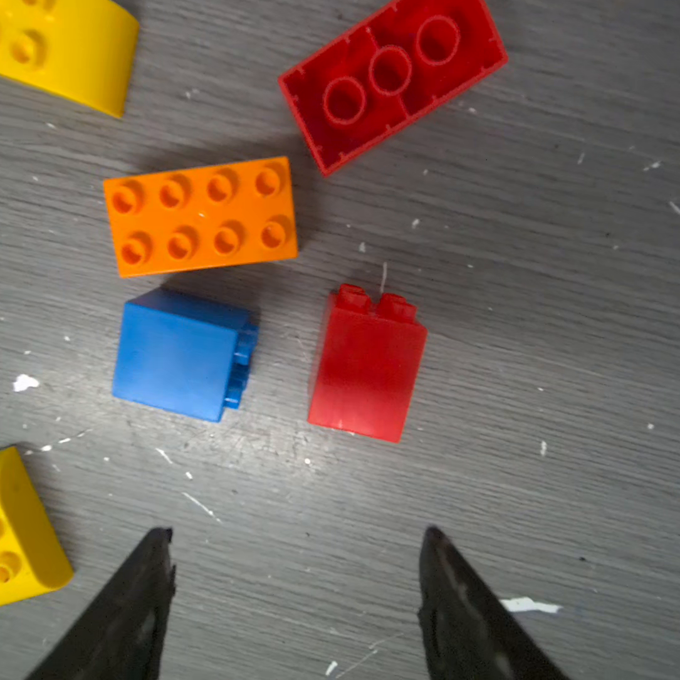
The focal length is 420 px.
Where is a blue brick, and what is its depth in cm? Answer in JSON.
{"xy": [187, 339], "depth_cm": 13.6}
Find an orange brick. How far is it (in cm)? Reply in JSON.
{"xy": [195, 219], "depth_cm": 14.1}
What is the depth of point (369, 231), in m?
0.156
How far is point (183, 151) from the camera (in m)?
0.154
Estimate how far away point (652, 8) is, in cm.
13.7
